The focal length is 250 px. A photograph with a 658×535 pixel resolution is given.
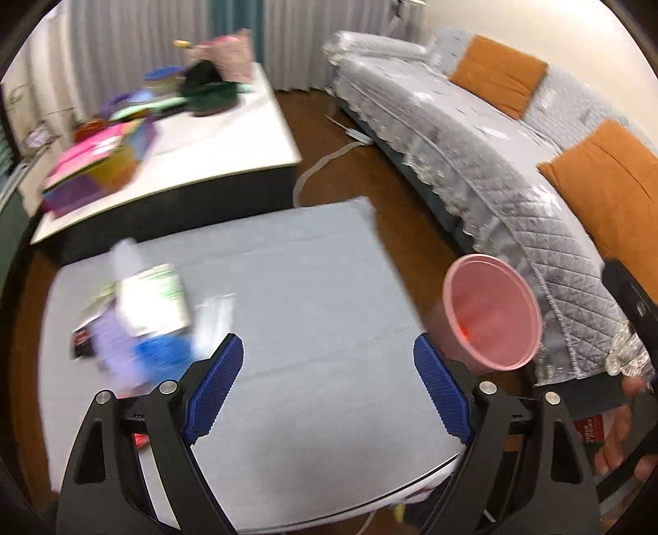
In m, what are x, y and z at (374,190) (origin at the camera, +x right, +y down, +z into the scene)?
(0.181, -0.321, 0.990)

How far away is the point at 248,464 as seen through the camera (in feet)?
0.703

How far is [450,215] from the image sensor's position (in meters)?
0.762

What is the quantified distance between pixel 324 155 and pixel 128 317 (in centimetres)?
108.0

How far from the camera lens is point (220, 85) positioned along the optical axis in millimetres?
488

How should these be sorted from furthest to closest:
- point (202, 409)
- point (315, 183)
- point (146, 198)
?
point (315, 183) → point (146, 198) → point (202, 409)

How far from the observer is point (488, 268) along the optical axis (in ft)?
1.571

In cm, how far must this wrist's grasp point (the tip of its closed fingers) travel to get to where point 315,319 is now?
20.2

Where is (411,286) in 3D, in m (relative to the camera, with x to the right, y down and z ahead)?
(0.248, 0.053, 0.746)

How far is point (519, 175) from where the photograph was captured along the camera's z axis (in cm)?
46.1

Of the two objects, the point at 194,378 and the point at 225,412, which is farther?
the point at 225,412

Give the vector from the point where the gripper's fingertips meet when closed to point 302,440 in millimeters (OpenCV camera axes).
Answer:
(-31, 161, 109)

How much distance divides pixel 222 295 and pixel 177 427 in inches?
11.84

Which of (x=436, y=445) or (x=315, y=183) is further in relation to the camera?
(x=315, y=183)

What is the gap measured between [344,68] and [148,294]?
155.6 centimetres

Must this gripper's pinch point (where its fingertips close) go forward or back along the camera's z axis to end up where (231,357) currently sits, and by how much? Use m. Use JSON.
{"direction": "back", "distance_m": 0.035}

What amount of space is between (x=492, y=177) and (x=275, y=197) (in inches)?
21.81

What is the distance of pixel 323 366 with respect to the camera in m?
0.294

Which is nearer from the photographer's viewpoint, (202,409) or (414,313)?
(202,409)

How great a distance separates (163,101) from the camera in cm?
50.6

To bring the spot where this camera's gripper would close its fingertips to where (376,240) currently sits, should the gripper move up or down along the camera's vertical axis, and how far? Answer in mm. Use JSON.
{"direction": "up", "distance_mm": 83}

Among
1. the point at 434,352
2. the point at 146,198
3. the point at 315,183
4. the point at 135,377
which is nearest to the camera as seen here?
the point at 434,352

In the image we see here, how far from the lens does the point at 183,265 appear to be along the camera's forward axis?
35.3 centimetres

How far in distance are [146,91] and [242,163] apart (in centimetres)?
66.1

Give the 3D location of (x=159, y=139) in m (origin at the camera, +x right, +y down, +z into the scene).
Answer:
(-0.377, -0.286, 0.412)

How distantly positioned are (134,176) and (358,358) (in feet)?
1.556

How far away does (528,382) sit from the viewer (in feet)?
1.813
